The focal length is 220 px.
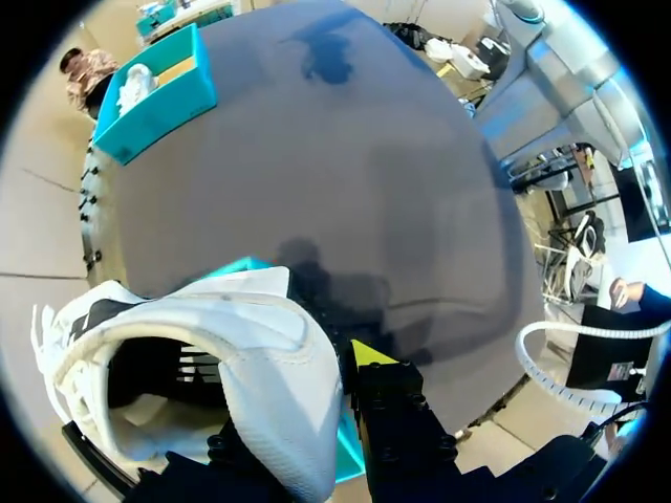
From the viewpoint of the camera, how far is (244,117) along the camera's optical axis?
1.266 ft

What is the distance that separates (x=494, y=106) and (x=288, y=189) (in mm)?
901

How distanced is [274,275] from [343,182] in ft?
1.036

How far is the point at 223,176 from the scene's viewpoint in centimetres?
37.2

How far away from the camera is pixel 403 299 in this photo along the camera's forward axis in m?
0.392

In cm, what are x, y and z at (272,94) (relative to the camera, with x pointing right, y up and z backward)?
(-14.2, 37.4, -39.7)

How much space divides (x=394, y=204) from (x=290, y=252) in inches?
8.36

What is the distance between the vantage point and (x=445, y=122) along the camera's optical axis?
1.452 feet

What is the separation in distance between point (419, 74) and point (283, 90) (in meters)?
0.406

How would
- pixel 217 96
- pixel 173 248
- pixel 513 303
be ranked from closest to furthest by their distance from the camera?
pixel 173 248
pixel 217 96
pixel 513 303

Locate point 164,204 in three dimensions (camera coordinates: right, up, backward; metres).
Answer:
(-0.352, 0.108, -0.353)

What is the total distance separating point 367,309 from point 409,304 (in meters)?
0.083

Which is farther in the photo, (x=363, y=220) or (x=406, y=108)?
(x=406, y=108)

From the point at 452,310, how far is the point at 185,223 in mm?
563

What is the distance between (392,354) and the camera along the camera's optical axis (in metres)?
0.382

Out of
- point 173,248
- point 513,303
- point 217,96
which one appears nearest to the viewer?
point 173,248

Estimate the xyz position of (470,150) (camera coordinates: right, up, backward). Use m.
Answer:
(0.352, 0.275, -0.443)

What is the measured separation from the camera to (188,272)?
35.1 cm

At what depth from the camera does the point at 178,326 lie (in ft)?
0.208

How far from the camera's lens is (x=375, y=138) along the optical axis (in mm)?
413

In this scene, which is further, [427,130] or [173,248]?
[427,130]

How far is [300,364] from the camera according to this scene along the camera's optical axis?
0.072 m
